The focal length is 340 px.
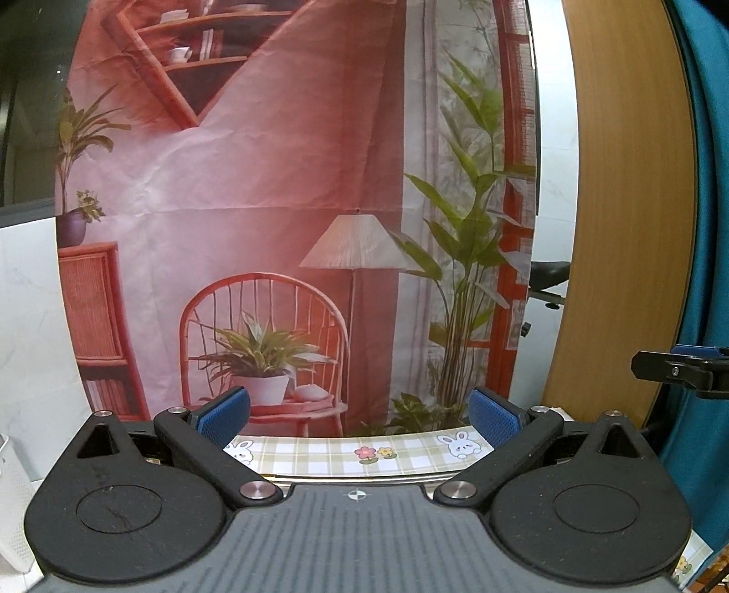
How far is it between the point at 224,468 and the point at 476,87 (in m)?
0.961

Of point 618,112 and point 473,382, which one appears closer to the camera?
point 618,112

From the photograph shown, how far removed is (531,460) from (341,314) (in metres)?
0.773

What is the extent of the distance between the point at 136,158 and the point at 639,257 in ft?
3.991

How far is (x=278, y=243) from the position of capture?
0.764 meters

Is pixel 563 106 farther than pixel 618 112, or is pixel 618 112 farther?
pixel 563 106

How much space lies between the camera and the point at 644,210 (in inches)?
22.40

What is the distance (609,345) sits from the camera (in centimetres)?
68.0

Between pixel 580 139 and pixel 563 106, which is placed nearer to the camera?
pixel 580 139

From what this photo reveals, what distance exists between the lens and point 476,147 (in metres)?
0.773

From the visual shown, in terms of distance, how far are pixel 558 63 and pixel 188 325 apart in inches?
74.48

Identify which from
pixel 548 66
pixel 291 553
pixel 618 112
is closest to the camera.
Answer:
pixel 291 553

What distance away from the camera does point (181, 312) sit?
2.490 ft

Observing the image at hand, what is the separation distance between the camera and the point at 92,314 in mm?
700

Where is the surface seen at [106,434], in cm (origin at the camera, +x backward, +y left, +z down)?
(-7.4, 7.3, 3.7)

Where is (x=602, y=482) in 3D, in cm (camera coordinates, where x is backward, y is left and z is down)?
(-5.2, -5.2, 3.7)

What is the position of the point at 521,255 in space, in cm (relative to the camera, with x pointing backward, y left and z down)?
(-87.8, -45.8, -14.8)

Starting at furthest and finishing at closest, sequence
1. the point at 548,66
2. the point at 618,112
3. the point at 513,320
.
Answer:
the point at 548,66, the point at 513,320, the point at 618,112

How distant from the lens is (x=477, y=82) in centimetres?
71.9

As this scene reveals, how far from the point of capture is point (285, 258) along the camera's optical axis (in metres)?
0.776

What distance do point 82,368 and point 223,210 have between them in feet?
2.035

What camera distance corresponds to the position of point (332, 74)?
0.669 m

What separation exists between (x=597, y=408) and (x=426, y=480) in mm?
522
